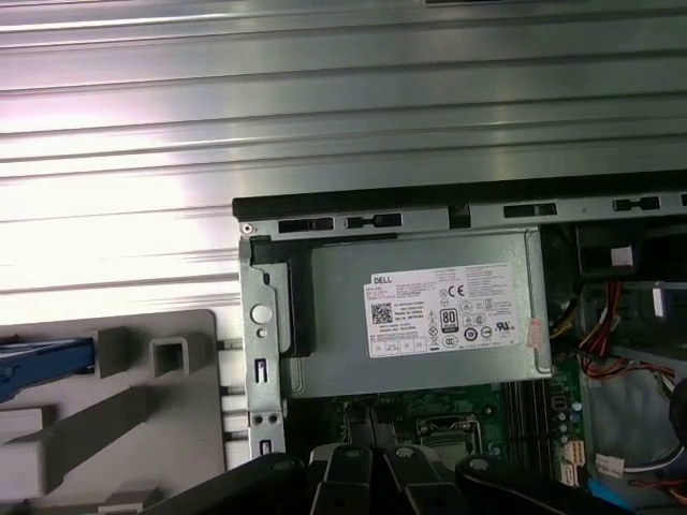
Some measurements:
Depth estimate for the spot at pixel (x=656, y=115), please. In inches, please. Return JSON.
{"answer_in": 15.1}
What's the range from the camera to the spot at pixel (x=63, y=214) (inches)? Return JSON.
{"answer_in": 14.8}
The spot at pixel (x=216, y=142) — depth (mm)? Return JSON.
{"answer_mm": 380}
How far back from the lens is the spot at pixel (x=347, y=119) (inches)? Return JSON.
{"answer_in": 15.0}
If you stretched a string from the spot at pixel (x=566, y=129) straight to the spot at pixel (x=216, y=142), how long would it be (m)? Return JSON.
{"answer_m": 0.317}
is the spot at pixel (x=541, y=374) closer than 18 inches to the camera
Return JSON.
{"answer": true}
